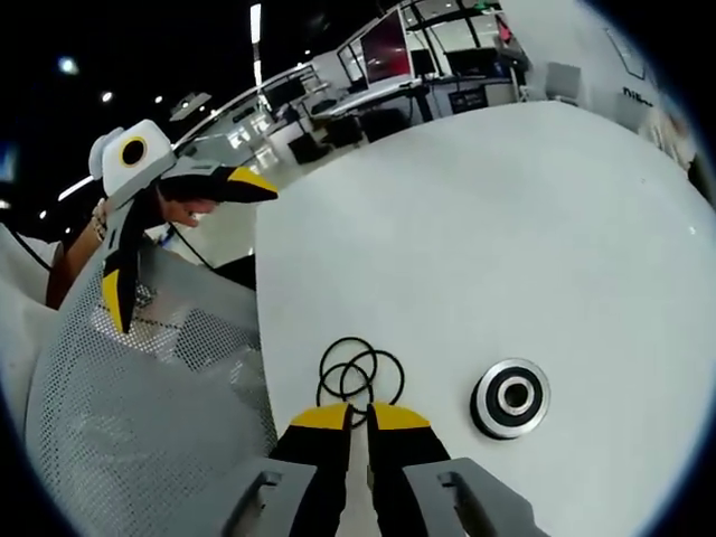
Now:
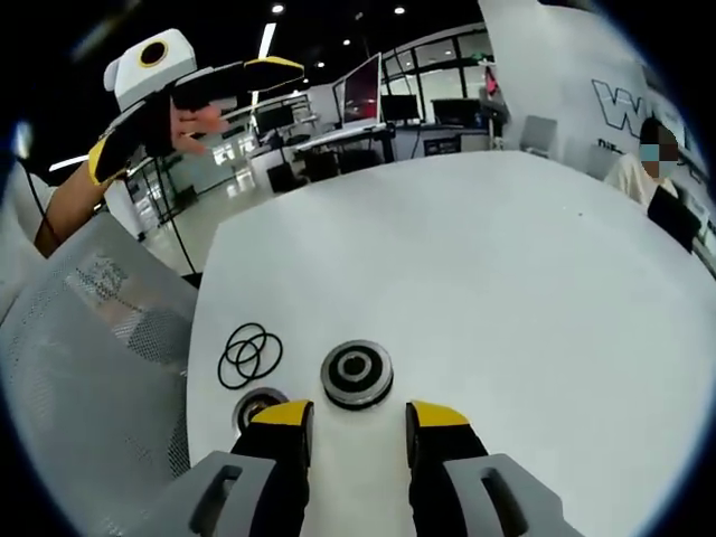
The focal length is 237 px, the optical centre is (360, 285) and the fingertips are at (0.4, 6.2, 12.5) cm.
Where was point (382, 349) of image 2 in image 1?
[537, 368]
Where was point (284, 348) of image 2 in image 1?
[404, 370]
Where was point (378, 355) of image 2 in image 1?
[536, 377]
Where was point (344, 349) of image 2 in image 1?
[499, 374]
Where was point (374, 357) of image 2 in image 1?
[534, 381]
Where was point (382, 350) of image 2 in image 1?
[537, 370]
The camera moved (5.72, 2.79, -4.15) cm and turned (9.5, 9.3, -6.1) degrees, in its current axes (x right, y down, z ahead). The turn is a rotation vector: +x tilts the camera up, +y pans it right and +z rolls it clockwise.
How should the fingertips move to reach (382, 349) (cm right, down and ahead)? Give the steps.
Match in image 1: (537, 368)
Lens distortion: too large to triangulate
Depth: about 13.7 cm
Right of the camera = (x - centre x) * depth / focal length = (382 - 360) * 13.7 / 237 = 1.3 cm
Down from the camera = (y - centre y) * depth / focal length = (349 - 285) * 13.7 / 237 = 3.7 cm
Offset = (right, down, depth) - fingertips = (1.3, 3.7, 13.7) - (0.4, 6.2, 12.5) = (0.9, -2.5, 1.2) cm
Between the fingers? no
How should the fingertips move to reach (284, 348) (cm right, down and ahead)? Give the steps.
Match in image 1: (404, 370)
Lens distortion: too large to triangulate
Depth: about 17.1 cm
Right of the camera: about -5.8 cm
Down from the camera: about 4.9 cm
Offset = (right, down, depth) - fingertips = (-5.8, 4.9, 17.1) - (0.4, 6.2, 12.5) = (-6.2, -1.3, 4.6) cm
Between the fingers? no
